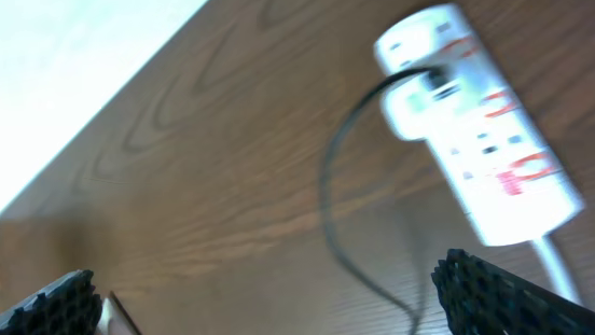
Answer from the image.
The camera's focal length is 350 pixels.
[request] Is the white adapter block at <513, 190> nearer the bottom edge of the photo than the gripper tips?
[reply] no
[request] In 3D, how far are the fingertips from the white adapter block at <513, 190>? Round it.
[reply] 26 cm
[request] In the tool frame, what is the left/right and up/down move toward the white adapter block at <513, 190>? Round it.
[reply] 20 cm to the right, 6 cm down
